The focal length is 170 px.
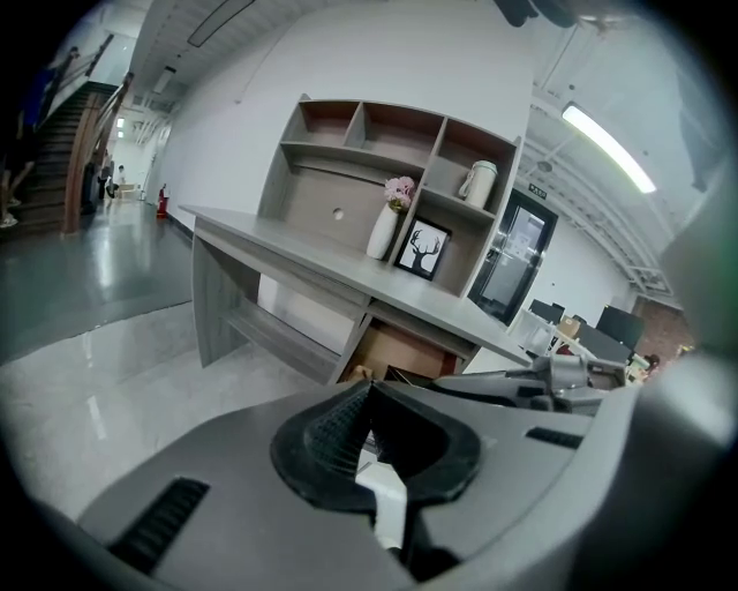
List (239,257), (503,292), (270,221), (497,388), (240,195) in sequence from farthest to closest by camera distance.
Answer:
(503,292), (240,195), (270,221), (239,257), (497,388)

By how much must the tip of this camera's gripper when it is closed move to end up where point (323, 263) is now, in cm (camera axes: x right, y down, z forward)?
(-7.8, -10.4, 16.3)

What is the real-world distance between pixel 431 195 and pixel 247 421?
629 mm

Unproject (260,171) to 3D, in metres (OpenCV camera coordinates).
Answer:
(-0.556, -0.644, 0.707)

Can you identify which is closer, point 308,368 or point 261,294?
point 308,368

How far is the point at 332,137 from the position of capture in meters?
0.603

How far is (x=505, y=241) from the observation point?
259.5 centimetres

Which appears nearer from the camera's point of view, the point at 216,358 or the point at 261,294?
the point at 216,358

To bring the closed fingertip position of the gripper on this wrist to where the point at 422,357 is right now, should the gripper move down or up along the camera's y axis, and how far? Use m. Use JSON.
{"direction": "down", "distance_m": 0.072}

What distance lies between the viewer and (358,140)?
1.774 feet

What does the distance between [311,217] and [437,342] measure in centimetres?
71.8

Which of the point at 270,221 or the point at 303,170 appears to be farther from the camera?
the point at 303,170

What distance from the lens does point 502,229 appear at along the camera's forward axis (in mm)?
2569

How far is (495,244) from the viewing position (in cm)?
267.0

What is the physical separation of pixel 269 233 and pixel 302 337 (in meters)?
0.447

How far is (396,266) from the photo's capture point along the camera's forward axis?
0.625 m

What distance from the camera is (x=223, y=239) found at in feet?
1.201

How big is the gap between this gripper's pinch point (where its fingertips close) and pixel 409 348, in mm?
247

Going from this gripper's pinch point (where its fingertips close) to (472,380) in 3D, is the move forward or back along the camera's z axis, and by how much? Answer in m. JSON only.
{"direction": "forward", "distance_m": 0.021}

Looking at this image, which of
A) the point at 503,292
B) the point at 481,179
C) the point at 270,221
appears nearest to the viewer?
the point at 481,179

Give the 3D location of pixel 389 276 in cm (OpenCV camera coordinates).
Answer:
(5.0, -4.2, 38.6)

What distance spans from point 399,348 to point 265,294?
2.852 feet

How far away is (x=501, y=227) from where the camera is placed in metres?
2.572

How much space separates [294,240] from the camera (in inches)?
14.92

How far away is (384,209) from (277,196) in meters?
0.510

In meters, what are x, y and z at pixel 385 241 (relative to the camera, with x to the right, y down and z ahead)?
(0.065, -0.186, 0.591)

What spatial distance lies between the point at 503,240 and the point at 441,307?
3440 millimetres
